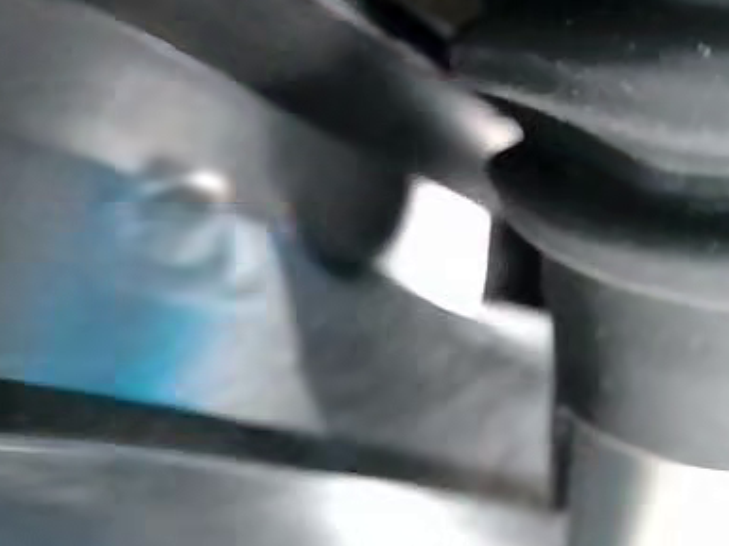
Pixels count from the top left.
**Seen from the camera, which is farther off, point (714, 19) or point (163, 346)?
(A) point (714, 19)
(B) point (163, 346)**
(B) point (163, 346)

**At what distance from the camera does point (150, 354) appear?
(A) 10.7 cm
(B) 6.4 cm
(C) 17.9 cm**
(A) 10.7 cm

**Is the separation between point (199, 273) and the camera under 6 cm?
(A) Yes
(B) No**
(B) No

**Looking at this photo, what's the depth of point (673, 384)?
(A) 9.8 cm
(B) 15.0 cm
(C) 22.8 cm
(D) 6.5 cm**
(D) 6.5 cm

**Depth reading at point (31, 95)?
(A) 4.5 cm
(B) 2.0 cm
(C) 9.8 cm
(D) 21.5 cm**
(C) 9.8 cm

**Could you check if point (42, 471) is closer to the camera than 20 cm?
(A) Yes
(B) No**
(A) Yes

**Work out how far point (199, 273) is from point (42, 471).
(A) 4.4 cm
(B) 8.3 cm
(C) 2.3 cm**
(A) 4.4 cm

